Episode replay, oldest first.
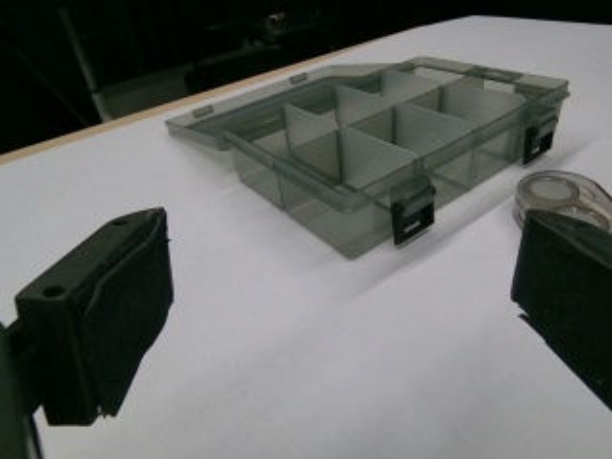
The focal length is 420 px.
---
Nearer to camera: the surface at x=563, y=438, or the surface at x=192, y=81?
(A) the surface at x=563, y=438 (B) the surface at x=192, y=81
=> (A) the surface at x=563, y=438
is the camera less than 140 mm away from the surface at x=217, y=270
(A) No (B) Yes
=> (A) No
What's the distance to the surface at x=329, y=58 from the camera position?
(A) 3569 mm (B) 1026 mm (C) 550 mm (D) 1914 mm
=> (C) 550 mm
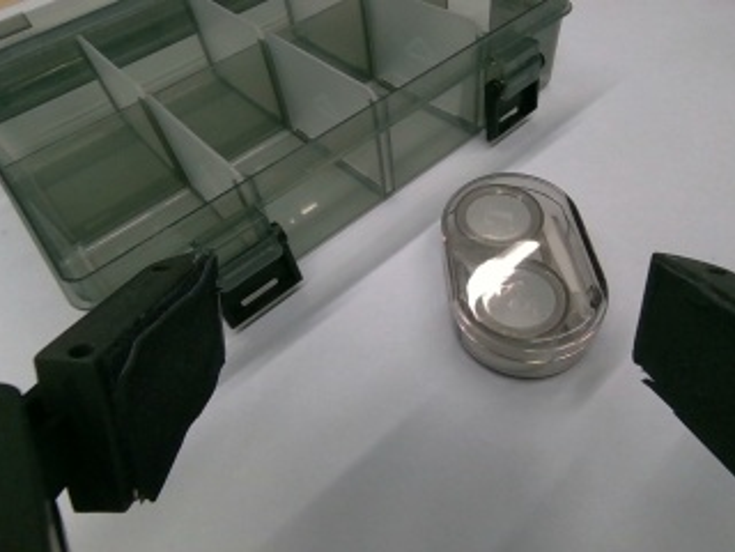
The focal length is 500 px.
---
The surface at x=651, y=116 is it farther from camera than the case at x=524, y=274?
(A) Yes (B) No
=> (A) Yes
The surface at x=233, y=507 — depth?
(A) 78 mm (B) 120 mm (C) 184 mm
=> (B) 120 mm
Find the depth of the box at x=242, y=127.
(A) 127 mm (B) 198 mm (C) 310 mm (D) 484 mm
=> (B) 198 mm
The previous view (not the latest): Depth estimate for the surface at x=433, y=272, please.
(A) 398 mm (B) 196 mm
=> (B) 196 mm
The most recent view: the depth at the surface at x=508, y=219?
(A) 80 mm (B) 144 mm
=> (B) 144 mm
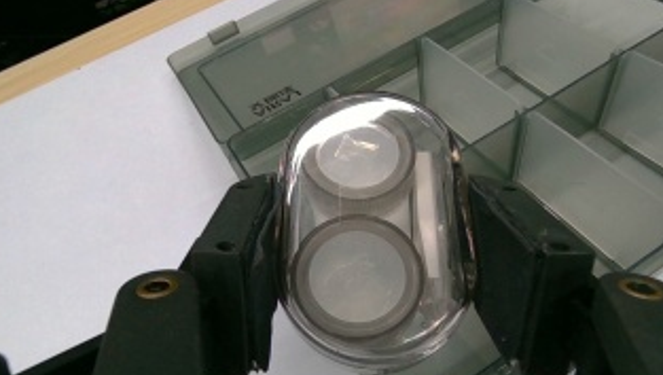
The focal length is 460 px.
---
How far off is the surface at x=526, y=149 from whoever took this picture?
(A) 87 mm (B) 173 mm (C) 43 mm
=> (B) 173 mm
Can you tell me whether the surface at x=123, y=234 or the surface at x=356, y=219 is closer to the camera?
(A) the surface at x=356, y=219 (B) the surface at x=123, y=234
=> (A) the surface at x=356, y=219
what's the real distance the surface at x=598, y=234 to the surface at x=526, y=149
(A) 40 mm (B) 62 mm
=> (A) 40 mm
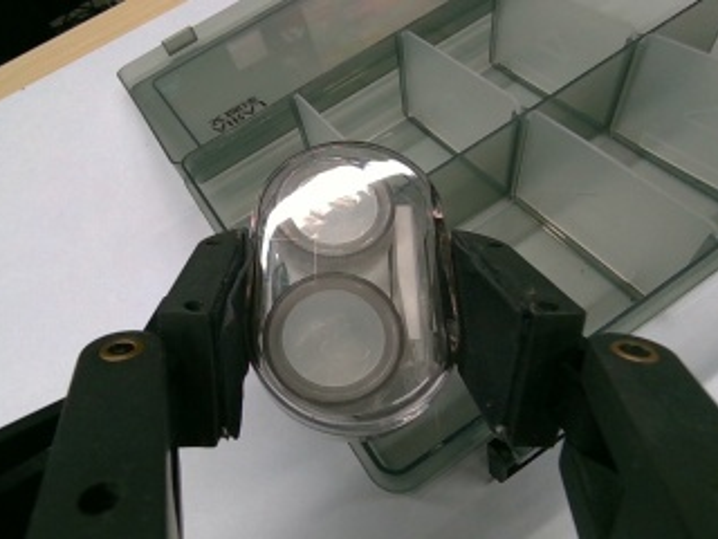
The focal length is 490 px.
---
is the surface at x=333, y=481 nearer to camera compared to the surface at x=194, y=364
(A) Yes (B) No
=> (B) No
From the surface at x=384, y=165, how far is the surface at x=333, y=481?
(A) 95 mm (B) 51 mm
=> (A) 95 mm
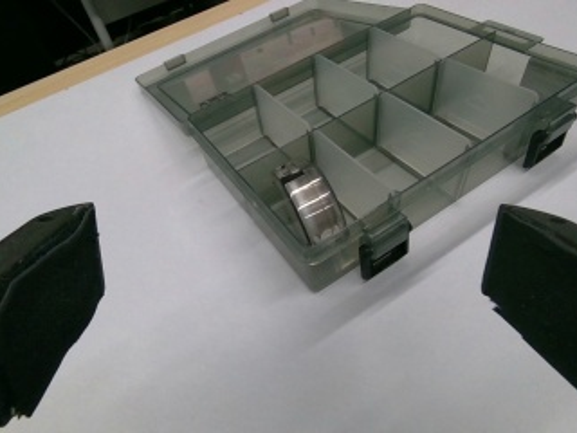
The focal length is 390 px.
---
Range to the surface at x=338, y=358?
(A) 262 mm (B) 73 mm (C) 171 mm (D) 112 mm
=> (C) 171 mm
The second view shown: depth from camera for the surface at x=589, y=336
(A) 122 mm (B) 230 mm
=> (A) 122 mm
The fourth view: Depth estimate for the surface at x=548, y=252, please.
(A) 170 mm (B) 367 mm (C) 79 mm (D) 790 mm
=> (A) 170 mm
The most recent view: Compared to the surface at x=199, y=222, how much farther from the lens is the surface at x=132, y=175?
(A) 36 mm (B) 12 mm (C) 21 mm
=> (A) 36 mm
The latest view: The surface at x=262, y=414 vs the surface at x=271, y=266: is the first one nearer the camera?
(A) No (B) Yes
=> (B) Yes
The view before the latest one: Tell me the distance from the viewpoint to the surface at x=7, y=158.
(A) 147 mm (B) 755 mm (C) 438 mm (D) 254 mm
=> (D) 254 mm
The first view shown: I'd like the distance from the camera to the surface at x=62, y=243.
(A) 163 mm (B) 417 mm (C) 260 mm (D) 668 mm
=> (C) 260 mm
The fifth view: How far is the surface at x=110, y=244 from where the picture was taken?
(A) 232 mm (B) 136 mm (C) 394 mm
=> (A) 232 mm
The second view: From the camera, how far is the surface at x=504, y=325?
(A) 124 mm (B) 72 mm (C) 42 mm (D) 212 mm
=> (A) 124 mm
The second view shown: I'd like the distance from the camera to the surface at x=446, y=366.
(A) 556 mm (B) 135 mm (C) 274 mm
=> (B) 135 mm
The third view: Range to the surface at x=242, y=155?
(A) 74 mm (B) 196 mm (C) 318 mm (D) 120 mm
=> (B) 196 mm
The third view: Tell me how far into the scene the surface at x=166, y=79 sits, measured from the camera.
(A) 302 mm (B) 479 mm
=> (A) 302 mm
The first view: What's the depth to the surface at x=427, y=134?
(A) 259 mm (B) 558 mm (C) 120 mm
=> (A) 259 mm
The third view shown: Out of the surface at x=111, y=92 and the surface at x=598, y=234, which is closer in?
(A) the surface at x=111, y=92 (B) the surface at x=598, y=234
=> (B) the surface at x=598, y=234
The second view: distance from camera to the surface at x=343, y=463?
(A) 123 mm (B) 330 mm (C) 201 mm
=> (A) 123 mm
